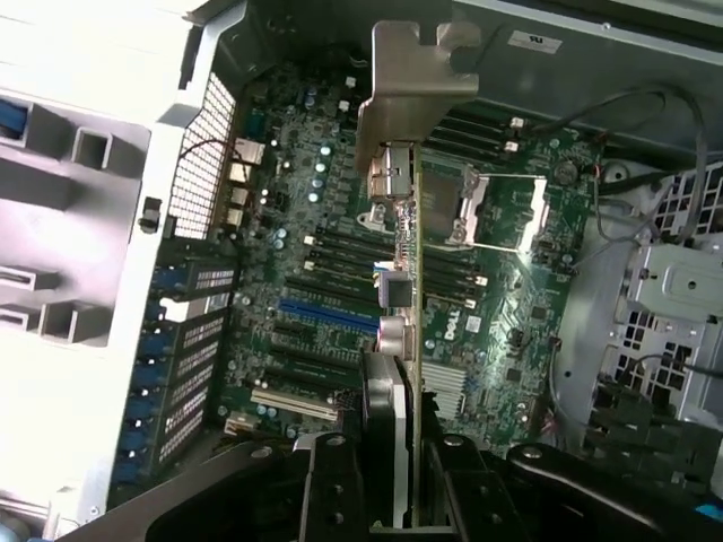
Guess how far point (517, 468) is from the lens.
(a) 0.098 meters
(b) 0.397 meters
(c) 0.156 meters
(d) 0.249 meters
a
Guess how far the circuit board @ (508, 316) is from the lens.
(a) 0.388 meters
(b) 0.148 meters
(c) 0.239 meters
a
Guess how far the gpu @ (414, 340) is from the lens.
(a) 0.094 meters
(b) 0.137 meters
b
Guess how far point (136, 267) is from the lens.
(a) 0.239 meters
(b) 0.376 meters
a
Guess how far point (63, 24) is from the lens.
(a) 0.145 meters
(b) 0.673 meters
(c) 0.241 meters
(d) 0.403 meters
d
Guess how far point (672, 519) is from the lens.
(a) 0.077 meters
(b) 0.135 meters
a
